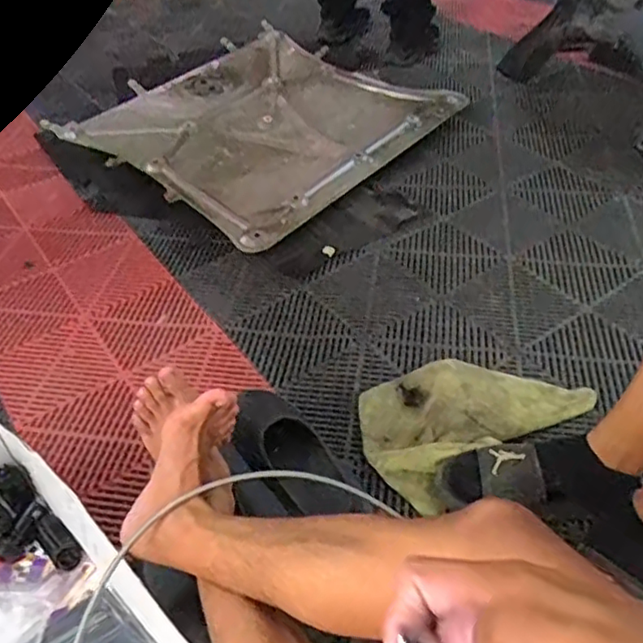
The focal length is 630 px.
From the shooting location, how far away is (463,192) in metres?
1.559

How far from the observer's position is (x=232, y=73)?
1.949 meters

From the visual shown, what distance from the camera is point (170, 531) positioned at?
70.6cm

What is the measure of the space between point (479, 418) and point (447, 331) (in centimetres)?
24.0

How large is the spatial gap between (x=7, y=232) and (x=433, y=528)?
4.498 feet

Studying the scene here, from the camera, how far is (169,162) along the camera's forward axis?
1.635 meters

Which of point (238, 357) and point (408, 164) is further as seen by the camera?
point (408, 164)

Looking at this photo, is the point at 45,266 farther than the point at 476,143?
No

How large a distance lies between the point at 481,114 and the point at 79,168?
1.133 metres

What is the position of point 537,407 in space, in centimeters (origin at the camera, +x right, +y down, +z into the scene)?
(35.8, 14.3, 104.3)

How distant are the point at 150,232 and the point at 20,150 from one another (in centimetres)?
56.2

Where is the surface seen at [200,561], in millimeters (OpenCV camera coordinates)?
(-130, 258, 680)

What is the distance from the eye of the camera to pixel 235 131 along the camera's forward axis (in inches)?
68.90

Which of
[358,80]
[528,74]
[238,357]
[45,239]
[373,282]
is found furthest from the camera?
[528,74]

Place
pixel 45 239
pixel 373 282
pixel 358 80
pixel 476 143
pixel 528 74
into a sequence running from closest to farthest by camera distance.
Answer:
pixel 373 282 < pixel 45 239 < pixel 476 143 < pixel 358 80 < pixel 528 74

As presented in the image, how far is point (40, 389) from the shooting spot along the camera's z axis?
1137mm

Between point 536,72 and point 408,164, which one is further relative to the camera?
point 536,72

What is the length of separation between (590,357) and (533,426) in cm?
22.3

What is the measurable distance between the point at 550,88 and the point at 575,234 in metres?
0.877

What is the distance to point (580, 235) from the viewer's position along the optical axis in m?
1.437

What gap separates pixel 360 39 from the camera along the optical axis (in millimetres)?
2698

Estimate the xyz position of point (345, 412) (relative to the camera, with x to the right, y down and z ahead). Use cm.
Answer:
(4.0, 15.4, 106.2)

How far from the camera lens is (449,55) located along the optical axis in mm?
2158
